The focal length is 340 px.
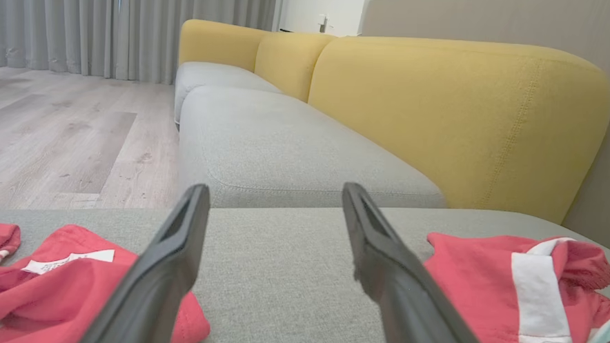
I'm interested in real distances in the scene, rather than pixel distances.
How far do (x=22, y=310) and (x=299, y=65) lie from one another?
175.9 centimetres

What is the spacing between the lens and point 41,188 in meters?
1.05

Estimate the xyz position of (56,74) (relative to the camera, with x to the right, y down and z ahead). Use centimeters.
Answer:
(-226.2, -88.5, 284.0)

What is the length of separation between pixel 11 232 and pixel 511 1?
135.3 centimetres

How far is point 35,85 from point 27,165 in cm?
163.1

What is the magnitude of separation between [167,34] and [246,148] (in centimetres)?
304.1

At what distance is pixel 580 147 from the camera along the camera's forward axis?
0.79 m

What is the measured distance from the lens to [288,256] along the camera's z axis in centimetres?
34.1

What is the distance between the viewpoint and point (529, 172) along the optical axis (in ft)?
2.53

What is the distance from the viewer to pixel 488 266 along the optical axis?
0.911ft

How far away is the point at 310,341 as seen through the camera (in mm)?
245

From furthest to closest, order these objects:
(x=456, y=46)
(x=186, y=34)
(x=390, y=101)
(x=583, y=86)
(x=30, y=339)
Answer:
(x=186, y=34) → (x=390, y=101) → (x=456, y=46) → (x=583, y=86) → (x=30, y=339)

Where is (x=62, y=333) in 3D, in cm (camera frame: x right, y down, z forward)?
(-13.5, 9.1, 17.4)

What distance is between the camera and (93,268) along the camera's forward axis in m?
0.21

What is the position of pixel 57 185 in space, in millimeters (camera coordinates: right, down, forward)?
(-859, 51, 1089)

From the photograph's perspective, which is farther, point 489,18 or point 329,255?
point 489,18

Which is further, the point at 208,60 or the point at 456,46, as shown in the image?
the point at 208,60

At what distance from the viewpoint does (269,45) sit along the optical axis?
2365mm

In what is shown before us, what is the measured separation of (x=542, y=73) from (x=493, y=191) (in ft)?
0.86

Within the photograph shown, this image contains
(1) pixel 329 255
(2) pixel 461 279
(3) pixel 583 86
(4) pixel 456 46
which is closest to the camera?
(2) pixel 461 279

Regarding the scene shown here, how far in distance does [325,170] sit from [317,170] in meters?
0.02

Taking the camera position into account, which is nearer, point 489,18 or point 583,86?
point 583,86

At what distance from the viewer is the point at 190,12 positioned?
3197 mm
